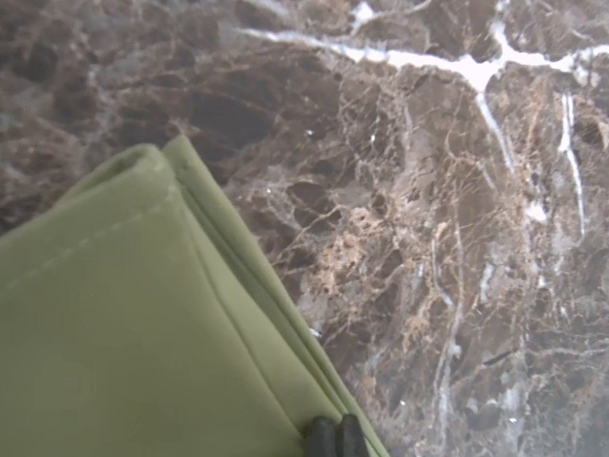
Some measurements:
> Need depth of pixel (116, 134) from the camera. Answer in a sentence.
Measured from the camera, pixel (116, 134) is 3.7 inches away.
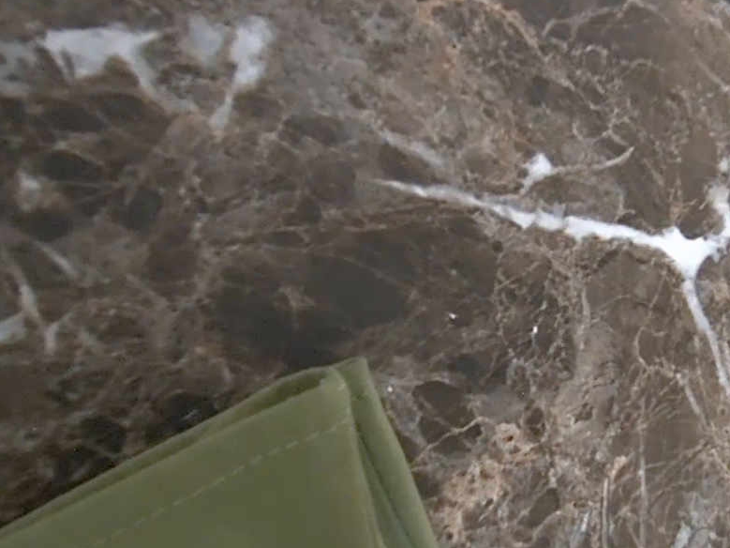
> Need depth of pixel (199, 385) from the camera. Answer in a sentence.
Measured from the camera, pixel (199, 385) is 5.1 inches away.
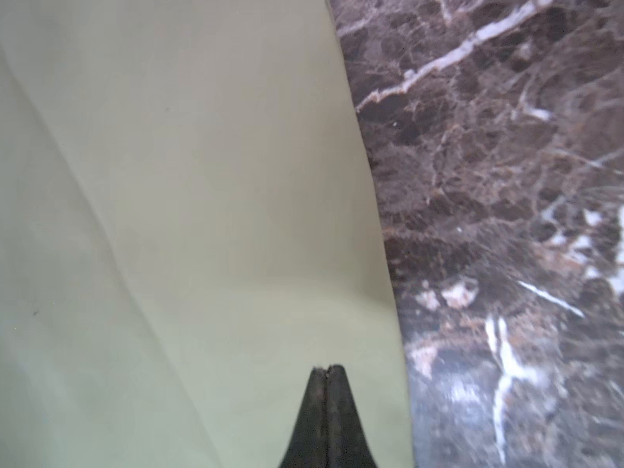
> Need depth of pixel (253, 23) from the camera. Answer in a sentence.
Measured from the camera, pixel (253, 23) is 5.2 inches away.
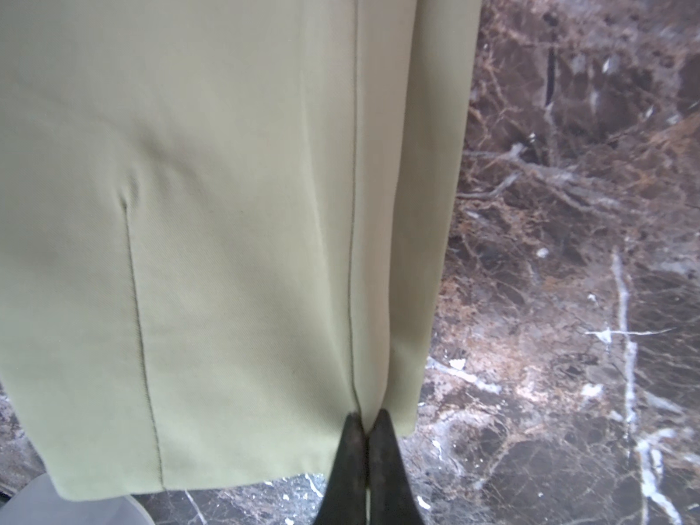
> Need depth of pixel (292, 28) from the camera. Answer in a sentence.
Measured from the camera, pixel (292, 28) is 3.7 inches away.
